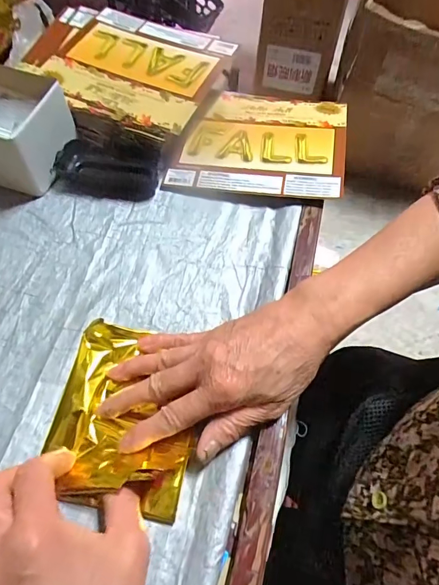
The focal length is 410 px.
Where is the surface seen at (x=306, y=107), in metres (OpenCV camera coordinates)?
(0.106, -0.225, 0.489)

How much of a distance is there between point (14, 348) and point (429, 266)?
1.147 feet

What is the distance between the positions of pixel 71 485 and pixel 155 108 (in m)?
0.370

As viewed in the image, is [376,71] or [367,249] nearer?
[367,249]

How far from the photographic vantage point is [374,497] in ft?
0.940

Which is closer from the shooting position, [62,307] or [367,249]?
[367,249]

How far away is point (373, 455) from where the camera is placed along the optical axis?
30.2 cm

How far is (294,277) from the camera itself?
0.381m

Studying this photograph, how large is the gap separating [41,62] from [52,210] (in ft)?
0.635

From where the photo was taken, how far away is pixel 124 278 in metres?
0.395

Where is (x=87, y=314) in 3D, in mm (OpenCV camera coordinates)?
(-120, 20, 374)

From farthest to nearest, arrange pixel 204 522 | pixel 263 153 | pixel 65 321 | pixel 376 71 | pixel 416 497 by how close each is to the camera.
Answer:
pixel 376 71 > pixel 263 153 > pixel 65 321 > pixel 204 522 > pixel 416 497

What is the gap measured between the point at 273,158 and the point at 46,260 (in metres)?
0.262

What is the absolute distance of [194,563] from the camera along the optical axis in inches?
10.88

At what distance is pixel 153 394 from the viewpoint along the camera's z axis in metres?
0.314

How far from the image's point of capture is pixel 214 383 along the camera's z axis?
288mm

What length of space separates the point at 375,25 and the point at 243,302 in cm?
103.2

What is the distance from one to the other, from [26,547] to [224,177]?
0.358 meters

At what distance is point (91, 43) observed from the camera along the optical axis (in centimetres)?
49.1

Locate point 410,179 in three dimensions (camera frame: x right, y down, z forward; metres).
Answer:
(0.610, -0.360, 1.279)

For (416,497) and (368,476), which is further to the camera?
(368,476)

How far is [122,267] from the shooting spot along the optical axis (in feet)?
1.315

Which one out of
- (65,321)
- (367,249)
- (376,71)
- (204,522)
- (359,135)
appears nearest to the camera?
(204,522)
